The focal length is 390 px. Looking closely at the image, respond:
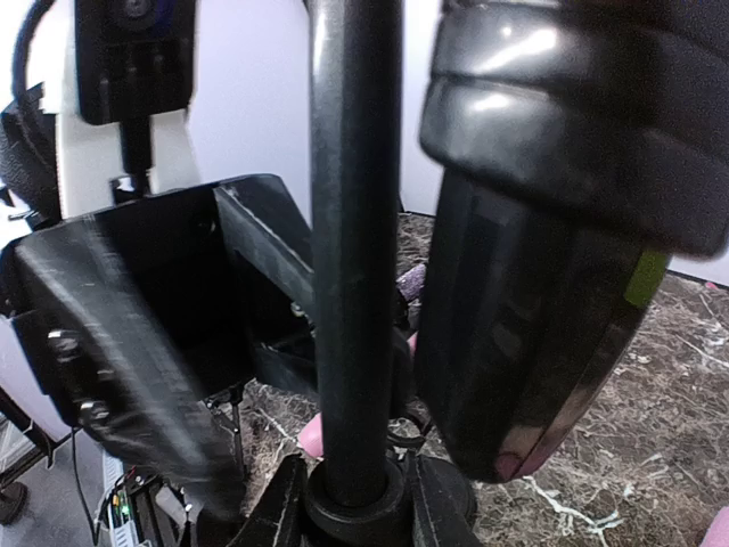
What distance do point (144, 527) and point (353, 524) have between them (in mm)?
540

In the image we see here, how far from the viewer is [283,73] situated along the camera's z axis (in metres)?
0.754

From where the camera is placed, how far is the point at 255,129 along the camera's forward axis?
75.6cm

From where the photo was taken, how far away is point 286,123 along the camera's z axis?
0.789m

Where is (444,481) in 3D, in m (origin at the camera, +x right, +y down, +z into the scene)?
(0.090, 0.205, 0.344)

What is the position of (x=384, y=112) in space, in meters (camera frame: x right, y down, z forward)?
(0.004, -0.020, 0.044)

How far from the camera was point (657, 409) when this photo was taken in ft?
1.001

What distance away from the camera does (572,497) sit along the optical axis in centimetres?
28.2

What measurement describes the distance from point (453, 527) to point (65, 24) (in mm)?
144

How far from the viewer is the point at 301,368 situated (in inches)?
4.63

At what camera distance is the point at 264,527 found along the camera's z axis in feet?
0.204

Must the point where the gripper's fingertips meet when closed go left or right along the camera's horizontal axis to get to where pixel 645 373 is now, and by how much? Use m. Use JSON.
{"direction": "right", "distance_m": 0.328}

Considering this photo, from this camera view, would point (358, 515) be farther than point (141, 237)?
No

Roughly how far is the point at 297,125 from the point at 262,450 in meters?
0.650

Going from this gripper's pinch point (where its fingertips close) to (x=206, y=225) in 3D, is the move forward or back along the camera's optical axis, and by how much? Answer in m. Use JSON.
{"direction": "forward", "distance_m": 0.021}

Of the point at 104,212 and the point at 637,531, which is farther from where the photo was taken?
the point at 637,531

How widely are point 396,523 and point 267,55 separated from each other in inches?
33.62

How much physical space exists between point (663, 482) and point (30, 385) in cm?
101.7

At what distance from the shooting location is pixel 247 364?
13.3 centimetres

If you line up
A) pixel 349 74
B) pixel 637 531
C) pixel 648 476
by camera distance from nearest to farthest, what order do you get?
1. pixel 349 74
2. pixel 637 531
3. pixel 648 476

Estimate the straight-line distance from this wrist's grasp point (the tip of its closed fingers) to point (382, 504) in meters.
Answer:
0.027

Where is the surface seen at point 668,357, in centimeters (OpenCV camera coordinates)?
(36.4, 9.6, 34.4)

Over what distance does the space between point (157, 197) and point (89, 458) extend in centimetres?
74.2

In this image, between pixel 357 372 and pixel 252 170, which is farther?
pixel 252 170

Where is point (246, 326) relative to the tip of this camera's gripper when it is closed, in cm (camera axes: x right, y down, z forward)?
(-3.7, -3.4, 3.4)

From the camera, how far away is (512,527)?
0.937 ft

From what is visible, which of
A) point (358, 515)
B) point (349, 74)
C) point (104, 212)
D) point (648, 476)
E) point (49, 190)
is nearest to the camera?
point (349, 74)
